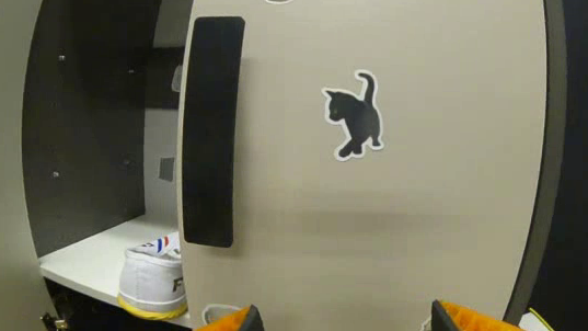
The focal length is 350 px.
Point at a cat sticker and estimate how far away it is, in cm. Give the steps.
Pixel: (354, 112)
Endpoints: (325, 119), (378, 112)
Size in the image = √((378 - 325)² + (119 - 112)²) = 53 px
Real size ≈ 3.4 cm
Distance = focal length × real size / size in the image = 350 × 3.4 / 53 = 22.5 cm
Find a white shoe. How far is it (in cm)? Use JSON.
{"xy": [149, 282], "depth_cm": 25.0}
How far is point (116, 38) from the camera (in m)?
0.42
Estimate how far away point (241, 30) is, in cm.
17.5
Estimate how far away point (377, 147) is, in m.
0.22
